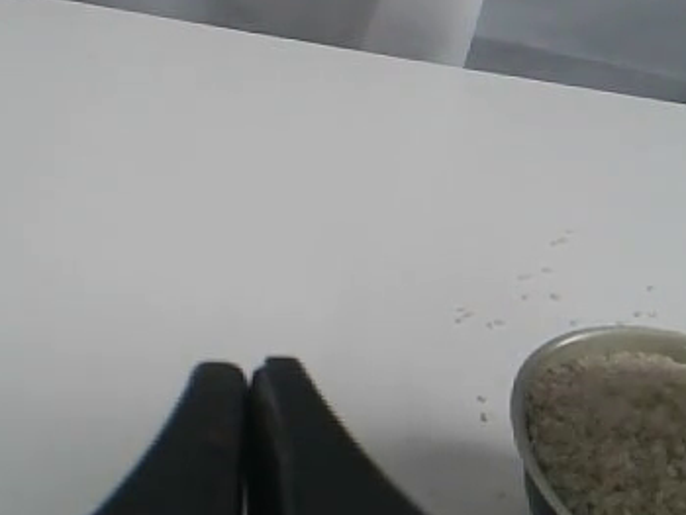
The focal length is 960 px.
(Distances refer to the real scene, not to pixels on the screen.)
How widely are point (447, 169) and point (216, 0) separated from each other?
25.5 centimetres

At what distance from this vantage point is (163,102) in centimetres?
55.3

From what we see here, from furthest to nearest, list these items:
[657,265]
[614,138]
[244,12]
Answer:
[244,12]
[614,138]
[657,265]

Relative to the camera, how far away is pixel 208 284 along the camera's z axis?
0.43 m

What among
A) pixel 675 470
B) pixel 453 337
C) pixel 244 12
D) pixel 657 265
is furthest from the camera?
pixel 244 12

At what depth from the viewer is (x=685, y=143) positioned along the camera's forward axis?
2.042ft

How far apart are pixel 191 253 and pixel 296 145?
0.401 ft

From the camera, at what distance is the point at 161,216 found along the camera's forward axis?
46.2cm

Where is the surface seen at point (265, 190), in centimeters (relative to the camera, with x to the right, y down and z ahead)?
(-4.0, -3.4, 49.6)

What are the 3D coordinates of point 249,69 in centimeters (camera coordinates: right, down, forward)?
(-5.9, -12.0, 60.5)

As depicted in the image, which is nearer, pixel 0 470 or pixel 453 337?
pixel 0 470

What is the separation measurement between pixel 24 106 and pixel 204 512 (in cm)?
48.3

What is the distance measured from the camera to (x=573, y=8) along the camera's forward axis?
2.333ft

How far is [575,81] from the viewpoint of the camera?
29.12 inches

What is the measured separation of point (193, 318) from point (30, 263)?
79 millimetres

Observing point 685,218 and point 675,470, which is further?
point 685,218

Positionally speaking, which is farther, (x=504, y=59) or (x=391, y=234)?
(x=504, y=59)

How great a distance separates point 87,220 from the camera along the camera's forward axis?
449mm

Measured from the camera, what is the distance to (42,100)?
0.53m

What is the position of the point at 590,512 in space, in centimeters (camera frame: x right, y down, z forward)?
(7.4, 7.7, 30.9)

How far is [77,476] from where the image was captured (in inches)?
12.93

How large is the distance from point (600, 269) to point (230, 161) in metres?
0.20

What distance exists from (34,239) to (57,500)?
0.15 metres
